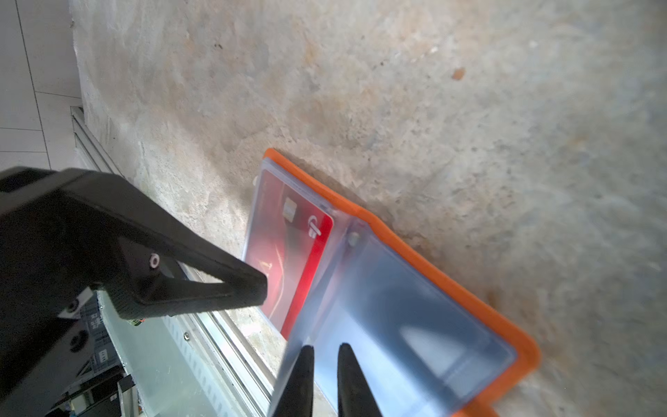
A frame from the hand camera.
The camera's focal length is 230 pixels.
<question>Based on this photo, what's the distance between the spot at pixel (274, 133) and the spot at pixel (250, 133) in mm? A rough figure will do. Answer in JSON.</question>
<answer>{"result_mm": 22}</answer>
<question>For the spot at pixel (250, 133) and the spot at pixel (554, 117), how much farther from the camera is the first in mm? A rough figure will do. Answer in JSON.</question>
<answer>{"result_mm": 80}</answer>
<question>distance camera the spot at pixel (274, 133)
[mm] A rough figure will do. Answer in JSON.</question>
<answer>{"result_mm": 136}</answer>
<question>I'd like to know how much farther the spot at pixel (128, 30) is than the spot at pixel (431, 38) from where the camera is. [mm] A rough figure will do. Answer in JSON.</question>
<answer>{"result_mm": 139}</answer>
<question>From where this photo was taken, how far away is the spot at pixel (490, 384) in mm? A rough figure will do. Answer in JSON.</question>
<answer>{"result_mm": 78}</answer>
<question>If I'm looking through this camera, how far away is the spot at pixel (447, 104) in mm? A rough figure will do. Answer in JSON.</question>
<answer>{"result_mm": 83}</answer>
